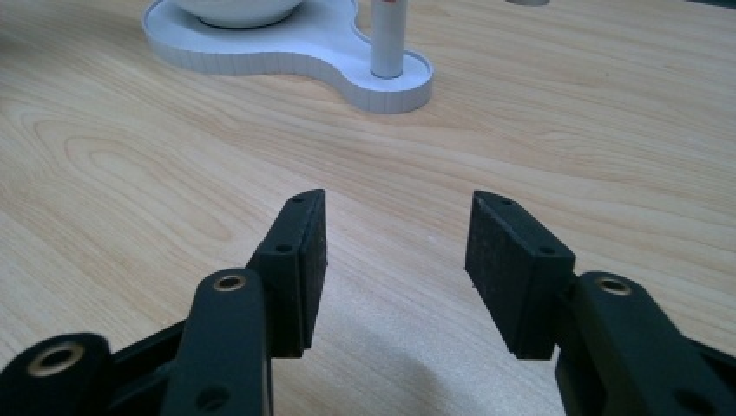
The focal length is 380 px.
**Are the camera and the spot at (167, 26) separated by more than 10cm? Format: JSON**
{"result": true}

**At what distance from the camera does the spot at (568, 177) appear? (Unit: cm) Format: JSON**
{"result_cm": 19.1}

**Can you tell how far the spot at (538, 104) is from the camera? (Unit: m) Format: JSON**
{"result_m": 0.238}

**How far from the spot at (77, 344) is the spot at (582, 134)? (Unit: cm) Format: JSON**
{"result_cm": 24.2}

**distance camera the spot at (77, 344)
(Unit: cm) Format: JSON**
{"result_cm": 5.8}

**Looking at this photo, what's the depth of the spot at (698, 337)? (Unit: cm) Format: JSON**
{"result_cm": 13.5}

